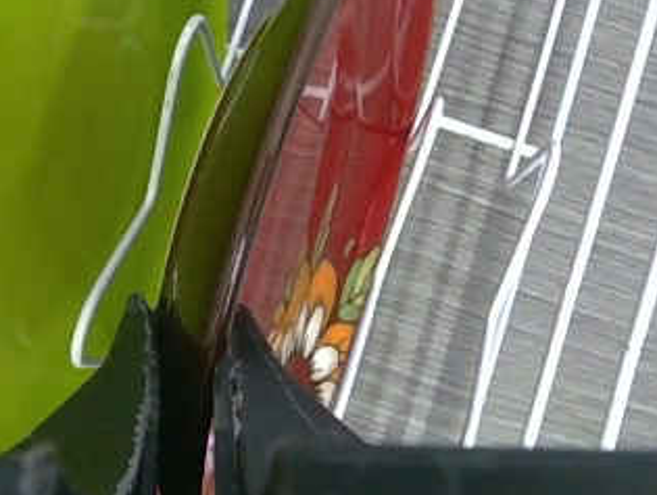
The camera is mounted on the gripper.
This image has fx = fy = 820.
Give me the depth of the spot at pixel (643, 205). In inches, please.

Estimated at 11.2 in.

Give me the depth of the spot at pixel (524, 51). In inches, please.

Estimated at 11.0 in.

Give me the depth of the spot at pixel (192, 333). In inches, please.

Estimated at 4.5 in.

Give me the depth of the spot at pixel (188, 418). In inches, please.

Estimated at 4.4 in.

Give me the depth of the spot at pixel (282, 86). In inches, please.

Estimated at 4.5 in.

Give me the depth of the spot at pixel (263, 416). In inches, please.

Estimated at 3.6 in.

